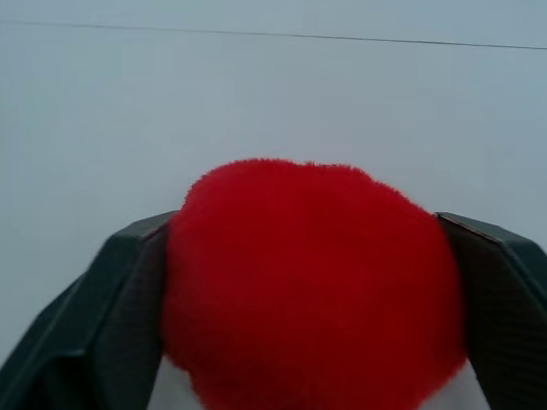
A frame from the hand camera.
Say how far the red toy at 308,305 is from the surface at 139,398. (Unit: inches) Answer in JSON. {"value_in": 1.3}
Measure the surface at 302,334 to the surface at 365,200, straight line. (Unit: inches) Answer in JSON. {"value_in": 1.2}
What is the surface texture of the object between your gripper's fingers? Fuzzy, like plush
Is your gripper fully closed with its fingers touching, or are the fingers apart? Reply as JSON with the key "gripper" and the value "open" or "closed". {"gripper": "open"}
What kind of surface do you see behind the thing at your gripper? It is a plain, pale surface with a thin dark line running across it.
camera to the surface at 241,166 distance pls
(Unit: inches) Answer in JSON. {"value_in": 3.6}
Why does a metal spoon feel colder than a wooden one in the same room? Metal conducts heat away from your skin faster than wood does.
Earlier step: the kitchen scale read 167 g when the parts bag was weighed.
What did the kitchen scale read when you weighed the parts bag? 167 g
